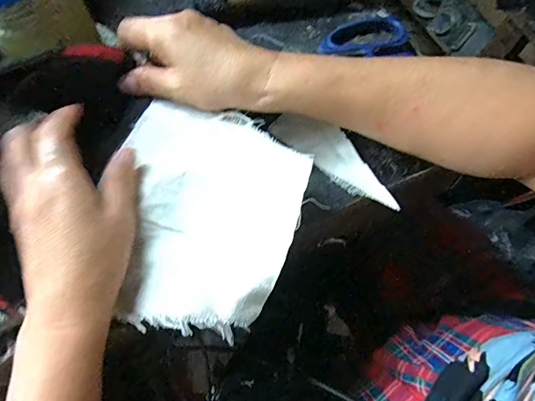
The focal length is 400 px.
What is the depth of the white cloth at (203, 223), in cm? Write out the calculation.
Opposite edges: (229, 113), (229, 344)
Physical size ≈ 16.2 cm
Size in the image = 344 - 113 = 231 px
Distance = focal length · physical size / size in the image = 400 · 16.2 / 231 = 28.1 cm
